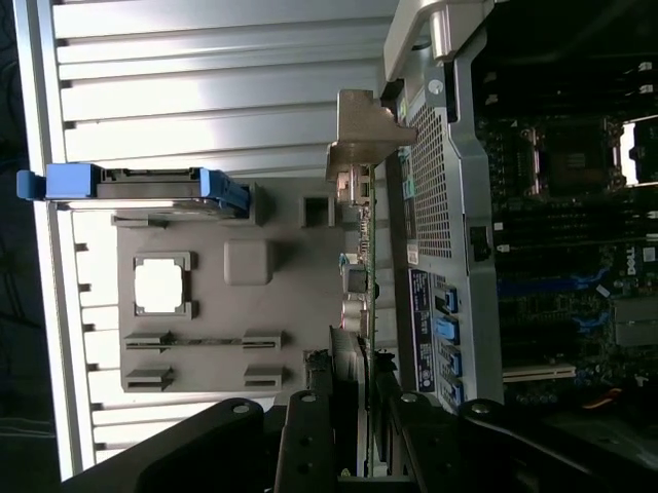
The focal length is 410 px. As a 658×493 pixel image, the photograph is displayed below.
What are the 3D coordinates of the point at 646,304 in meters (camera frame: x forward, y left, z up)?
(0.382, -0.304, -0.051)

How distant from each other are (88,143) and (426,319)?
0.371m

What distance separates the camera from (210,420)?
94 millimetres

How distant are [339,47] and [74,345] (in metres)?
0.393

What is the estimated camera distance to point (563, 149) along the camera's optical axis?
37.8 cm

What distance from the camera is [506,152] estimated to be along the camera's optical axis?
0.378 metres

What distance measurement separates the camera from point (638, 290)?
1.264ft

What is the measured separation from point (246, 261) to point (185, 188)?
5.7 cm

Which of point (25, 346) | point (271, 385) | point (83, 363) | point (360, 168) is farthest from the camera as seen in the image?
point (25, 346)

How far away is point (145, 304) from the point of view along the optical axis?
37.5 centimetres

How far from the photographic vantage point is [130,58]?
0.393 meters

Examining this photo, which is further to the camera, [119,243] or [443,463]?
[119,243]

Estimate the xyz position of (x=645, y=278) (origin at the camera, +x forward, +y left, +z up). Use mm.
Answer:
(385, -306, -26)

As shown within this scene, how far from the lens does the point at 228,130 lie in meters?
0.394

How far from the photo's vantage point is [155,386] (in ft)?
1.207

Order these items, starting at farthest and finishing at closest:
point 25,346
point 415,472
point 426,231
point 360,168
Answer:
point 25,346 > point 426,231 > point 360,168 > point 415,472

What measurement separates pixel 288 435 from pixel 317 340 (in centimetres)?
31.1

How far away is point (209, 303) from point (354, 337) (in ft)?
0.892

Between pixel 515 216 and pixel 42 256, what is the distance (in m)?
0.457

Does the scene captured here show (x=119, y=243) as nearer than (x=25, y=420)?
Yes

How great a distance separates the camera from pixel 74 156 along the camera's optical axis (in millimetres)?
394

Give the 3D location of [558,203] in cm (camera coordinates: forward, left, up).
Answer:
(37.9, -21.8, 4.5)

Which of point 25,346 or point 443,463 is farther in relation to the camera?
point 25,346
